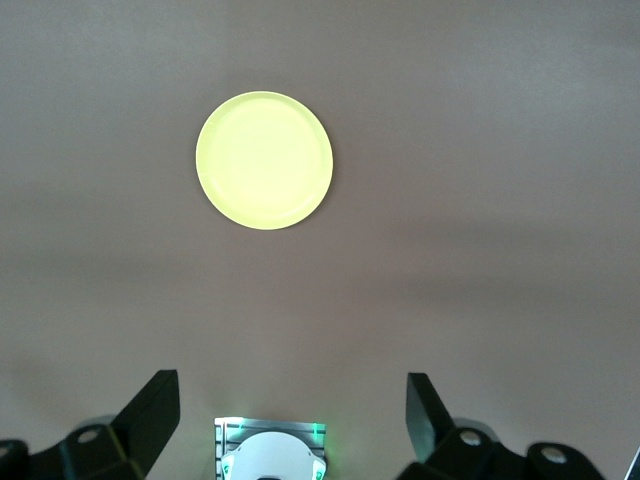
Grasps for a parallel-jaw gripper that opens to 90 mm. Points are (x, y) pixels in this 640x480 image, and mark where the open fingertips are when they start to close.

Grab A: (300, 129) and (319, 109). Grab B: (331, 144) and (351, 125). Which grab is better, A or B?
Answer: A

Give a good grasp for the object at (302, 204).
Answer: [[253, 200], [262, 237]]

